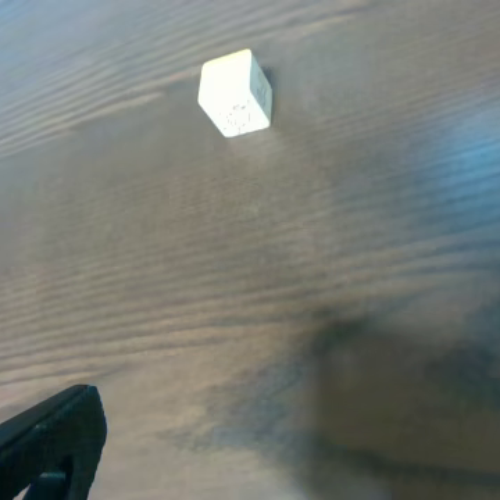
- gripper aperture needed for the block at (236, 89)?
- From the image, the width of the block at (236, 89) is estimated at 0.041 meters.
